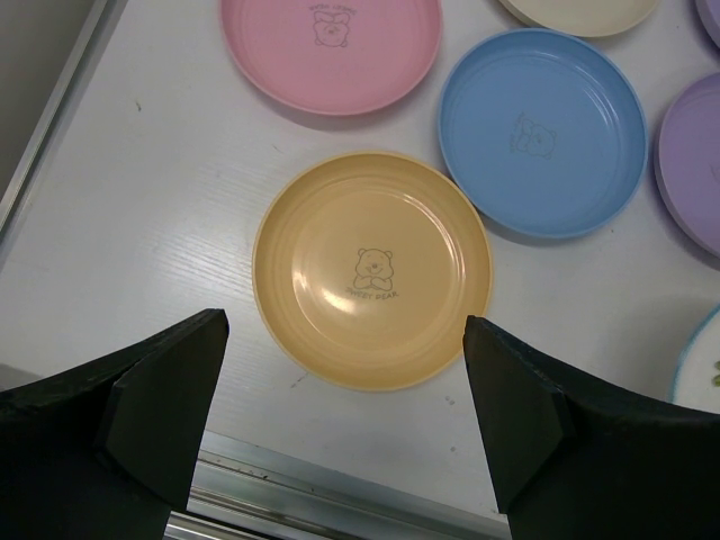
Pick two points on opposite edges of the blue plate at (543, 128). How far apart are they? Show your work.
Actual size ≈ 20.3 cm
Edges: (474, 47), (611, 219)
Size in the image = √((611 - 474)² + (219 - 47)²) = 220 px
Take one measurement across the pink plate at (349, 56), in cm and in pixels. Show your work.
Actual size ≈ 17.9 cm
Edges: (234, 57), (434, 57)
Size in the image = 434 - 234 = 200 px
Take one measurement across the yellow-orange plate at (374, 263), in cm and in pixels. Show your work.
Actual size ≈ 19.5 cm
Edges: (312, 371), (430, 168)
Size in the image = √((430 - 312)² + (371 - 168)²) = 235 px
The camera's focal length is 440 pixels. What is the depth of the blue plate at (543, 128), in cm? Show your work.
Distance = focal length × actual size / size in the image = 440 × 20.3 / 220 = 40.6 cm
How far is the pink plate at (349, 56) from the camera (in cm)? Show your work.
Distance = focal length × actual size / size in the image = 440 × 17.9 / 200 = 39.4 cm
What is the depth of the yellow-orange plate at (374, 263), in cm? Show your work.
Distance = focal length × actual size / size in the image = 440 × 19.5 / 235 = 36.5 cm
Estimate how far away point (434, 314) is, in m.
0.380
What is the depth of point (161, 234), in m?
0.373
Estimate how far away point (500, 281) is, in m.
0.395
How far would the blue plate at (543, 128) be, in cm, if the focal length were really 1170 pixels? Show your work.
Distance = focal length × actual size / size in the image = 1170 × 20.3 / 220 = 108.0 cm
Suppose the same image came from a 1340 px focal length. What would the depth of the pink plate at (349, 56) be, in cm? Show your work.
Distance = focal length × actual size / size in the image = 1340 × 17.9 / 200 = 119.9 cm
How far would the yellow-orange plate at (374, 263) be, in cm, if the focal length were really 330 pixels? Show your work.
Distance = focal length × actual size / size in the image = 330 × 19.5 / 235 = 27.4 cm
